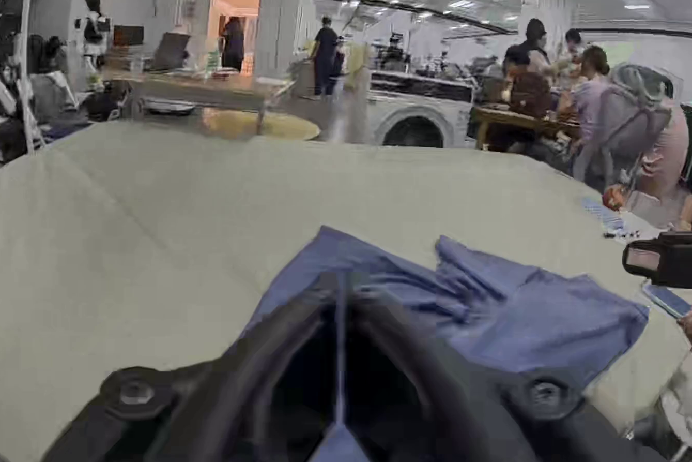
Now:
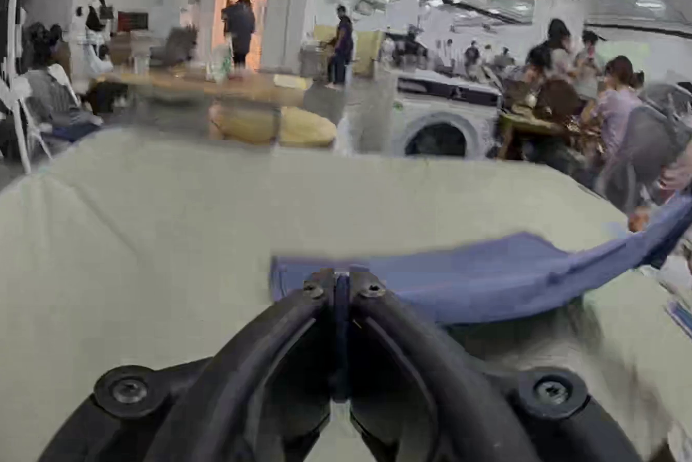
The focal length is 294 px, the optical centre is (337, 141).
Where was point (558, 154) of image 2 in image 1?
[537, 147]
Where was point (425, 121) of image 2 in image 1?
[400, 115]
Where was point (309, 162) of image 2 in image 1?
[285, 147]
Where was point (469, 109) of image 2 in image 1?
[443, 103]
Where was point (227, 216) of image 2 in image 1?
[202, 181]
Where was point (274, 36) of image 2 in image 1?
[266, 50]
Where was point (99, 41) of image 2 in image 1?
[96, 52]
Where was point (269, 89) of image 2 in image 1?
[252, 86]
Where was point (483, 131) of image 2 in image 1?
[458, 124]
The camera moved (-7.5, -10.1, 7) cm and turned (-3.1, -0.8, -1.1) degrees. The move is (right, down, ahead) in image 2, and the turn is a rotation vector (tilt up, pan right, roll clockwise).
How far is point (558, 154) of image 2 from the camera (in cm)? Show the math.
In image 1: (537, 147)
Lens distortion: too large to triangulate
Depth ≈ 139.2 cm
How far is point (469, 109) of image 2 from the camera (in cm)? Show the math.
In image 1: (443, 103)
Lens distortion: too large to triangulate
Depth ≈ 138.4 cm
